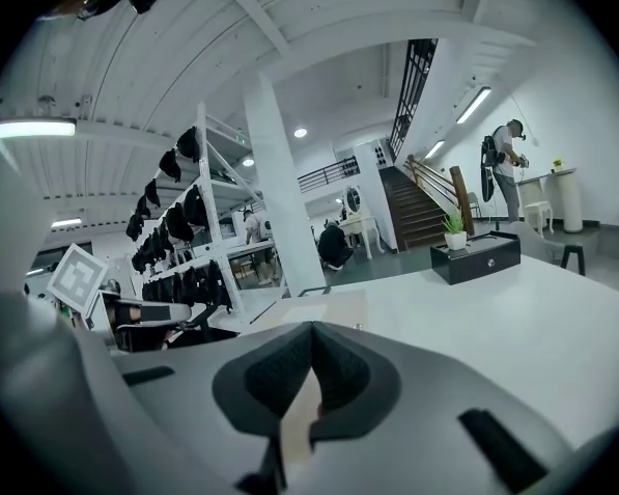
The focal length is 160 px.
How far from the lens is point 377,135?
5.158 metres

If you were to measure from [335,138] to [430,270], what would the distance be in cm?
697.4

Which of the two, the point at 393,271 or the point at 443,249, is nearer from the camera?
the point at 443,249

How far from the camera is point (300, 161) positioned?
19.564 ft

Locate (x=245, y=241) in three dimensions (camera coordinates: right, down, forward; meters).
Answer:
(-0.416, -0.040, 0.971)

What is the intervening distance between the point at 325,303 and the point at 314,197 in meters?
5.934

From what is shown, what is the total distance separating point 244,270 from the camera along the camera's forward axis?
4.513 meters

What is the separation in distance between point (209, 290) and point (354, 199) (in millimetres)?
3499

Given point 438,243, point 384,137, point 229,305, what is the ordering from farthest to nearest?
point 384,137, point 438,243, point 229,305

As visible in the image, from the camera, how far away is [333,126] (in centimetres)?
529.0

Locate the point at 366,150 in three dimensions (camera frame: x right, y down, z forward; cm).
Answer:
(115.3, -196.5, 276.9)

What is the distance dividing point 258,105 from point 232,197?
88.5cm

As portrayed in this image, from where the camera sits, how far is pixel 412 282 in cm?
42.3

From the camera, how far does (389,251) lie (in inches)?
115.28

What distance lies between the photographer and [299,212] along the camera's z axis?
1204 mm

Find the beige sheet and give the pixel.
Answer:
(298, 415)

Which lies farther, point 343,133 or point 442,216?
point 343,133

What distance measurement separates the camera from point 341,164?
5814mm
